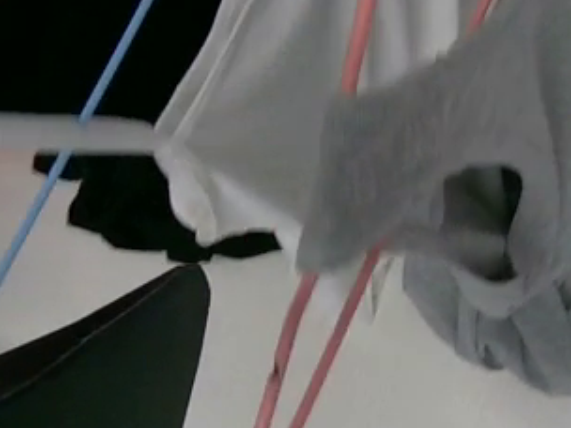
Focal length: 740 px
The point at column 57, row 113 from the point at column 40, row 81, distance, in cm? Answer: 2.1 cm
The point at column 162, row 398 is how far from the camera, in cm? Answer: 13.2 cm
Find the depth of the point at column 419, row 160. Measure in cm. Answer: 22.3 cm
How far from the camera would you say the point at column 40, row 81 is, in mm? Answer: 377 mm
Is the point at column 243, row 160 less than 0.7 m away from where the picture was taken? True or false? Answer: true
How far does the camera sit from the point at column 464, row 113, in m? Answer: 0.248 m
